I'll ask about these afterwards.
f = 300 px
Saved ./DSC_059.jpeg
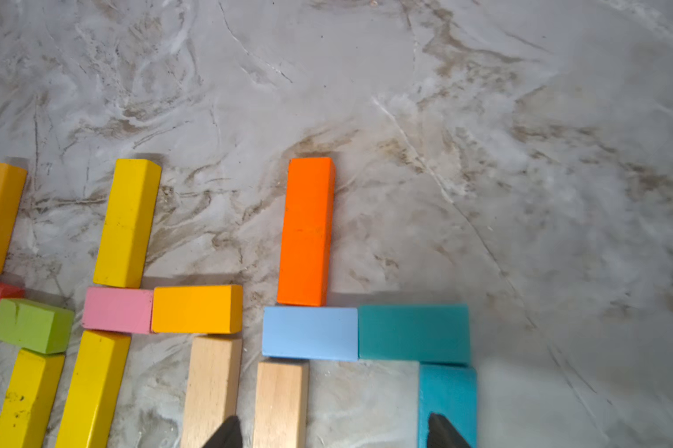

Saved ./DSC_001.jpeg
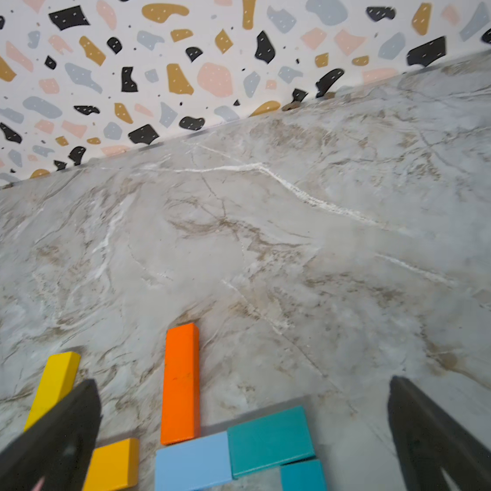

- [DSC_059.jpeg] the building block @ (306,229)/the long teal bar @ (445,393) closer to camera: The long teal bar.
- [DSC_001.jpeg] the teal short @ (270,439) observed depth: 0.216 m.
